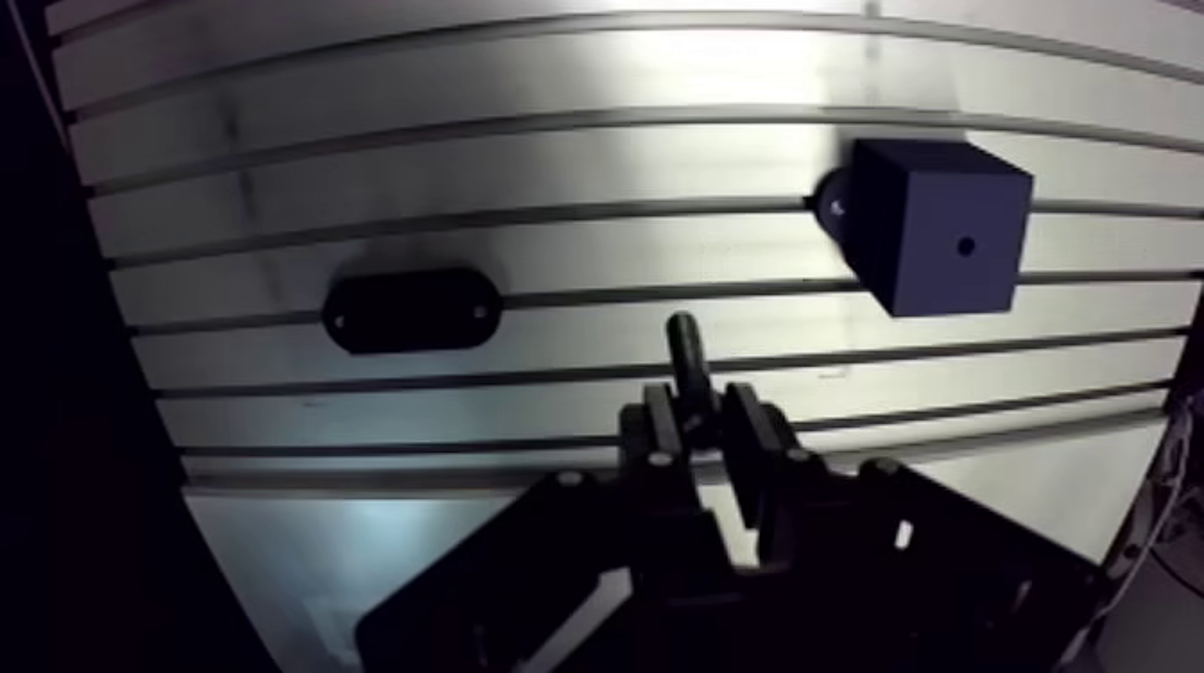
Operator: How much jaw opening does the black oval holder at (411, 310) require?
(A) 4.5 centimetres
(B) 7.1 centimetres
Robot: (A) 4.5 centimetres
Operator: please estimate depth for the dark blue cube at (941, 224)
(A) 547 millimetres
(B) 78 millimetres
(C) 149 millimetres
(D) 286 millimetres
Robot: (D) 286 millimetres
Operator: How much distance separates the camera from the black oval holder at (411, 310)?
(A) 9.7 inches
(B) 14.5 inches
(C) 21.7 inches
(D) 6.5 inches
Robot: (B) 14.5 inches
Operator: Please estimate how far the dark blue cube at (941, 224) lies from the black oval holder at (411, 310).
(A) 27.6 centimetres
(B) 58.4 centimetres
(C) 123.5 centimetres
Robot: (A) 27.6 centimetres
